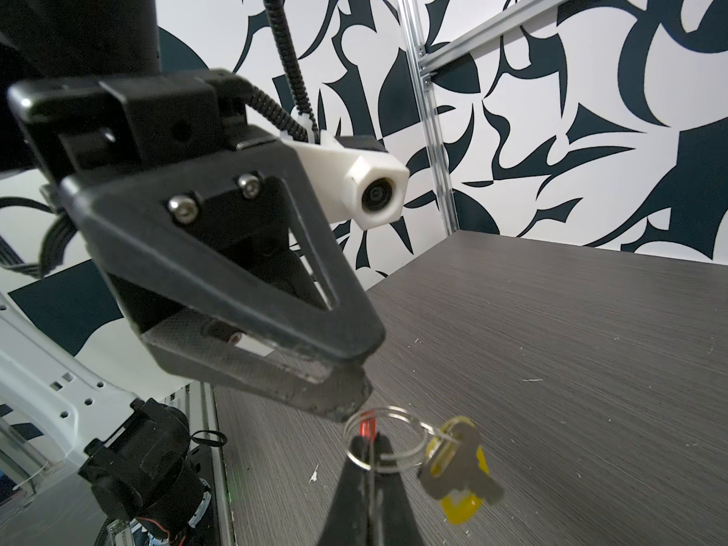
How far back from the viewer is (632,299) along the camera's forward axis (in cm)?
43.9

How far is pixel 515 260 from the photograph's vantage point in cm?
63.1

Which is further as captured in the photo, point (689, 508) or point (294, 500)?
point (294, 500)

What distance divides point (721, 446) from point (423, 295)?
17.09 inches

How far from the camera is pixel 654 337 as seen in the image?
373 mm

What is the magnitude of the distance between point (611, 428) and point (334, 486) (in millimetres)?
301

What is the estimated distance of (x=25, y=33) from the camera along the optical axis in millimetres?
106

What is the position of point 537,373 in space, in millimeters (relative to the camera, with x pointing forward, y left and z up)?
(386, -223, -121)

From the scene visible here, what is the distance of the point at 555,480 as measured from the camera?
0.925ft

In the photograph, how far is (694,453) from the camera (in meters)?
0.26

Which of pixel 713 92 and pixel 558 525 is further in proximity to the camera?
pixel 713 92

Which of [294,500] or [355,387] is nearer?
[355,387]

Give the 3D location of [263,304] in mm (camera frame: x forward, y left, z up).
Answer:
(80, 26, -8)

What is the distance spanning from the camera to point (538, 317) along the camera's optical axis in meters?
0.47

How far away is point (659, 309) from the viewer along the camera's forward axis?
16.00 inches

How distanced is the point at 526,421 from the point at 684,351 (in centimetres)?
20.2

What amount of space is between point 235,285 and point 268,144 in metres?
0.06
